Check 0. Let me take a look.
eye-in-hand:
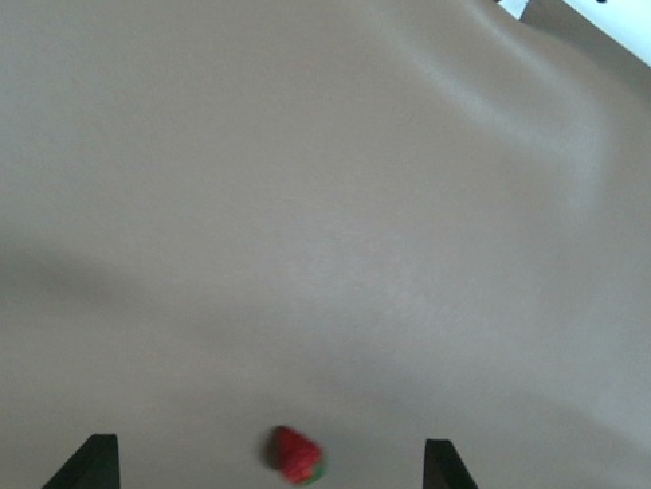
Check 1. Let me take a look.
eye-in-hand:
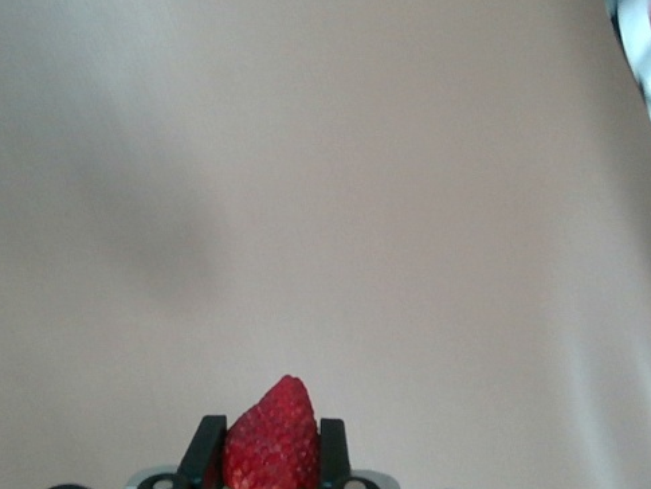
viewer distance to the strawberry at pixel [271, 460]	13.1 cm.
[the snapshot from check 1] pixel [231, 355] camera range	27.6 cm.
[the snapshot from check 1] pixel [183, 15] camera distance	27.4 cm.
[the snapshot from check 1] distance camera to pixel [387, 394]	29.8 cm.
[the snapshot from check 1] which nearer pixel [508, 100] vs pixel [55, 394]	Pixel [55, 394].
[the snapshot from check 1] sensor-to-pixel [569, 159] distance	33.1 cm.
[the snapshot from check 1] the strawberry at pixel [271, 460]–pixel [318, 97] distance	21.0 cm.
